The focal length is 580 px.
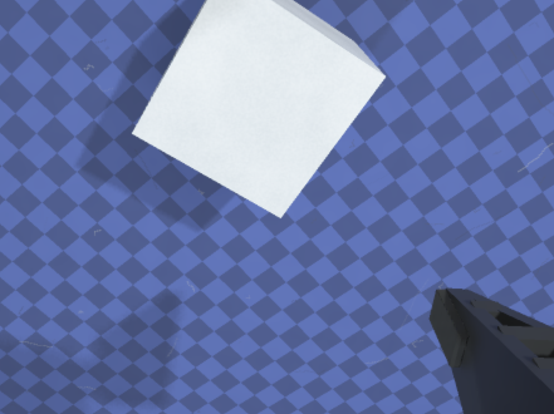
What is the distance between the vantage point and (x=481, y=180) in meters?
0.231

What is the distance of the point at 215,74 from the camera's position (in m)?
0.156

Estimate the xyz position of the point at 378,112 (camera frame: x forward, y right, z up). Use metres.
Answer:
(0.216, 0.037, 0.035)

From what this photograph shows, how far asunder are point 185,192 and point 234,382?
0.329 ft

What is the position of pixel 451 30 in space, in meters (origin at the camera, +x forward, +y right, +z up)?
(0.205, 0.060, 0.061)

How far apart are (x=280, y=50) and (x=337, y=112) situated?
2.3cm

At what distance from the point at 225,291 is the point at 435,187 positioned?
96 mm

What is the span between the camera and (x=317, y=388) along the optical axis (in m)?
0.275

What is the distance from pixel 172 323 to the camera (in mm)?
254

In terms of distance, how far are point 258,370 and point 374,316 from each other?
60 millimetres

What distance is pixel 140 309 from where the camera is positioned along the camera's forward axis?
0.821ft

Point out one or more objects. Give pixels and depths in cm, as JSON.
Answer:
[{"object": "block", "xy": [258, 92], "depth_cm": 15.9}]

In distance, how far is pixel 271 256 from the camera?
0.241m

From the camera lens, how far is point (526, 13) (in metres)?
0.204

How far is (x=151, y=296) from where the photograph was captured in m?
0.247
